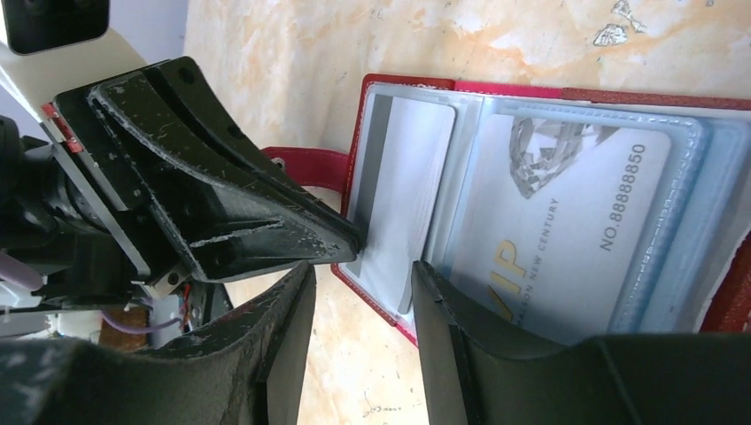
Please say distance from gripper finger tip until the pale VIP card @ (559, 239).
7.1 cm

